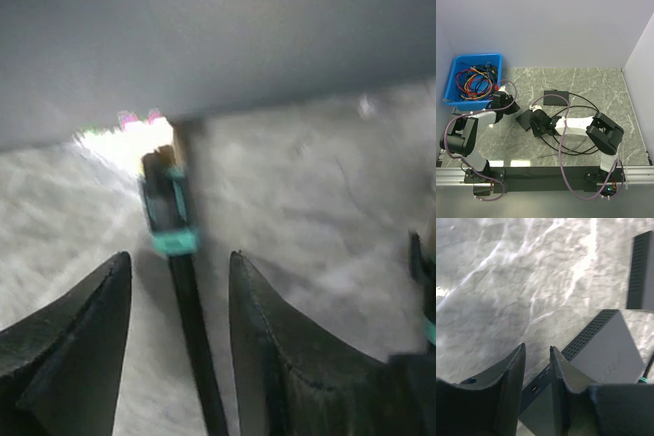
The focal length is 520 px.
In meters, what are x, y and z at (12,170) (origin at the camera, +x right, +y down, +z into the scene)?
(-0.062, -0.014, 0.155)

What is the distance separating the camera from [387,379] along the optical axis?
3.6 cm

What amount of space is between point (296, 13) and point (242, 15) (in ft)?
0.038

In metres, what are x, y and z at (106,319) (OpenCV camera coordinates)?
(-0.024, 0.022, 0.114)

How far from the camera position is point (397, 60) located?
0.112 meters

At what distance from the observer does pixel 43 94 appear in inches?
4.75

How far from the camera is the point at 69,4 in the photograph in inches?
4.51

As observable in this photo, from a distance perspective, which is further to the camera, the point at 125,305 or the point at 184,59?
the point at 125,305

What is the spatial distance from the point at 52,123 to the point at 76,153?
0.029 meters

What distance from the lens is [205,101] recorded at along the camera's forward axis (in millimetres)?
117

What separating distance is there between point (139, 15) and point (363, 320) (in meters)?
0.102

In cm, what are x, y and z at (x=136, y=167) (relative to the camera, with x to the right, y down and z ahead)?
(-2.3, -1.4, 14.9)

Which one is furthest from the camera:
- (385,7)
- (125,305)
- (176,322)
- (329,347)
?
(176,322)

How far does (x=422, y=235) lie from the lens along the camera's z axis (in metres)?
0.143

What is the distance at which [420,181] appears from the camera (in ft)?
0.456

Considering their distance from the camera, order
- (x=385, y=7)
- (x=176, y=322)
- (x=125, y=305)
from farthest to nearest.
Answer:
(x=176, y=322)
(x=125, y=305)
(x=385, y=7)

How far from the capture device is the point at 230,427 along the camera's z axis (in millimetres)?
168

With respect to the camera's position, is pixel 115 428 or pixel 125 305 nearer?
pixel 125 305

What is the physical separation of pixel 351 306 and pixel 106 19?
100mm

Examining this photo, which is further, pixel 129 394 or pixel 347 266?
pixel 129 394

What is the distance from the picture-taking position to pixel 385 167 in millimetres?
139

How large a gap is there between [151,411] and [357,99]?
11.5cm

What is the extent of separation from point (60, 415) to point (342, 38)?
0.091 metres
